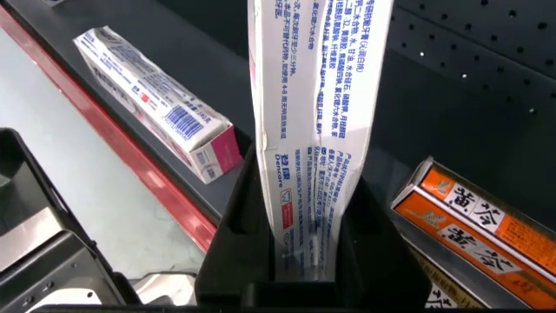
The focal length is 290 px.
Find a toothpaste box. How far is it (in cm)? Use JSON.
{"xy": [194, 129], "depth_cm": 23.2}
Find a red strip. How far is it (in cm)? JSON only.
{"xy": [197, 226], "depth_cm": 28.1}
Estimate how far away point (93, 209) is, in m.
1.313
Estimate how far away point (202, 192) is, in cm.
27.9
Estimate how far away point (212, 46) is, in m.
0.377
